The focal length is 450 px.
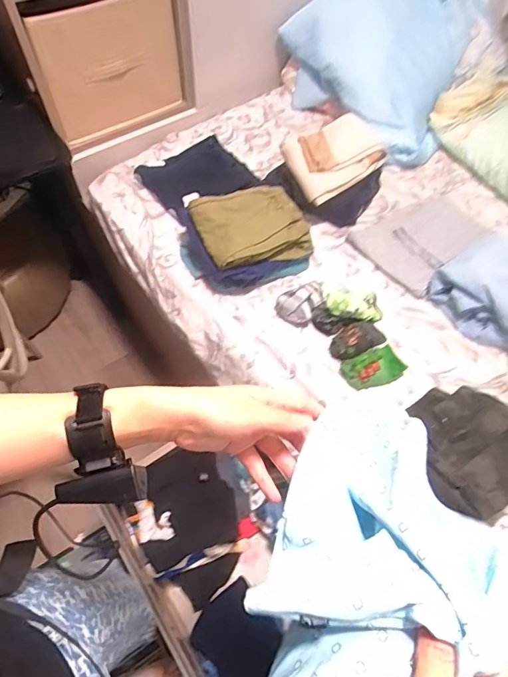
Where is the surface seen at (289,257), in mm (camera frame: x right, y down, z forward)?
(79, -182, 1003)

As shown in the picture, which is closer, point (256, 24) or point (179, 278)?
point (179, 278)

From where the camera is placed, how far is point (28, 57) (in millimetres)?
1049

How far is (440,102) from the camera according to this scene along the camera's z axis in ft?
4.191

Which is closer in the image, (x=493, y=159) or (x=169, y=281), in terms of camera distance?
(x=169, y=281)

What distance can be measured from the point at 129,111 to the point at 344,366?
944 mm

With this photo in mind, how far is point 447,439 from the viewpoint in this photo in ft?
2.619

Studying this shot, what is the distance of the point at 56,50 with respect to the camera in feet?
3.421

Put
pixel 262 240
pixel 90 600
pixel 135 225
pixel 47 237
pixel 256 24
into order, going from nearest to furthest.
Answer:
pixel 90 600 < pixel 262 240 < pixel 135 225 < pixel 256 24 < pixel 47 237

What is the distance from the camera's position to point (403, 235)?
1.103 m

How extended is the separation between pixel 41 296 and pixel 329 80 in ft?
3.757

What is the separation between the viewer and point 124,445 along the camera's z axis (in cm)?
38.6

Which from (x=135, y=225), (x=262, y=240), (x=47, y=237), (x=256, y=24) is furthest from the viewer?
(x=47, y=237)

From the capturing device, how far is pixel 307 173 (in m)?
1.037

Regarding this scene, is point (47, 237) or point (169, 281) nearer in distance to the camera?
point (169, 281)

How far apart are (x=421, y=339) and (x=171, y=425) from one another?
0.743 m

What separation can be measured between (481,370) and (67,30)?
1184 millimetres

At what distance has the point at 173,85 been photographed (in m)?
1.268

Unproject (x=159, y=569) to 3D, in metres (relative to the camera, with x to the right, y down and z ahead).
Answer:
(-0.194, 0.477, 0.927)

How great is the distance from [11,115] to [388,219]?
1094 mm

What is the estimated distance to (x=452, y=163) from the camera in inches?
50.59

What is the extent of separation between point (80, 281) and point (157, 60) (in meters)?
0.980

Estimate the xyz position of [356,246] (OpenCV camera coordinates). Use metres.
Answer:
(0.249, -0.224, 1.090)
